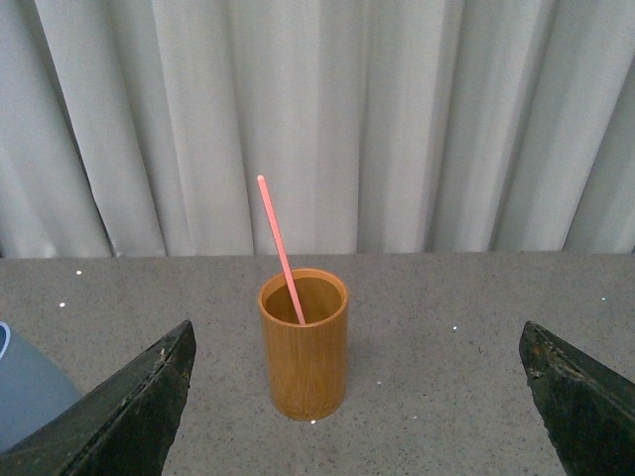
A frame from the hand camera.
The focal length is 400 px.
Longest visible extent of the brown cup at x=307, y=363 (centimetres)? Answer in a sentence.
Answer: Measured along its longest side, the brown cup at x=307, y=363 is about 14.5 cm.
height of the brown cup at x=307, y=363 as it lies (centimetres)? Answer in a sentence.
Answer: In this pose, the height of the brown cup at x=307, y=363 is 12.6 cm.
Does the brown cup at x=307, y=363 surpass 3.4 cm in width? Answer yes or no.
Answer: yes
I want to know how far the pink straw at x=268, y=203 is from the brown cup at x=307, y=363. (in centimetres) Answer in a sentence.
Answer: The actual distance between the pink straw at x=268, y=203 and the brown cup at x=307, y=363 is close to 14.8 cm.
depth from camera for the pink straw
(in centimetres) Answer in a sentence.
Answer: Along the camera's viewing axis, the pink straw is 36.9 cm out.
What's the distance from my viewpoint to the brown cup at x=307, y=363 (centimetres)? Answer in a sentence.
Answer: The camera depth at the brown cup at x=307, y=363 is 34.0 cm.
